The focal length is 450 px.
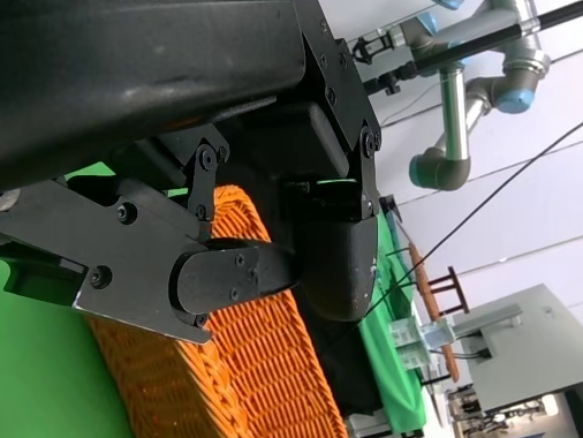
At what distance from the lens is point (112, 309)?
0.106 meters

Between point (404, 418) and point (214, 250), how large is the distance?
0.897 meters

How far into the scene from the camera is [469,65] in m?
1.578

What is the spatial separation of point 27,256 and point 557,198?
80.83 inches

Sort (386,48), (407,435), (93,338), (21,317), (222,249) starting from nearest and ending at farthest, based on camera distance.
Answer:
(222,249), (21,317), (93,338), (407,435), (386,48)

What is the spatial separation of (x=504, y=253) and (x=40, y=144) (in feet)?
6.633

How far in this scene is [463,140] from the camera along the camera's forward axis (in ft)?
4.492

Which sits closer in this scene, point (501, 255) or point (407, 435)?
point (407, 435)

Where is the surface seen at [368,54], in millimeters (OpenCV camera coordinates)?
(236, -505, 1370)

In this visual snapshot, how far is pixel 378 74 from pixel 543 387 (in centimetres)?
101.9

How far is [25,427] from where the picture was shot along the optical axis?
9.85 inches

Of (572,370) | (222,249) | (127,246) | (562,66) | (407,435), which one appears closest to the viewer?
(127,246)

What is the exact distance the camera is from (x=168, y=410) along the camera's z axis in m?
0.292

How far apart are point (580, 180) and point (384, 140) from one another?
817 mm

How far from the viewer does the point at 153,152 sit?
0.133 metres

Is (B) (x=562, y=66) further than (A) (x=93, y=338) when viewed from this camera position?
Yes

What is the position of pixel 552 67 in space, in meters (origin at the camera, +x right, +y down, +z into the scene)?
(1.001, -0.582, 1.661)

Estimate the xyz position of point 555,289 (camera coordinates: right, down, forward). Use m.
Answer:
(1.146, 0.308, 1.898)

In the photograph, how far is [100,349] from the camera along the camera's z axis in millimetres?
316

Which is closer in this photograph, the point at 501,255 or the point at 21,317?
the point at 21,317

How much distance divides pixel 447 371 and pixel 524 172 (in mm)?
1115

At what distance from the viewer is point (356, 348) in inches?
35.05

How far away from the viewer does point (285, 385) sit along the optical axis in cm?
44.3
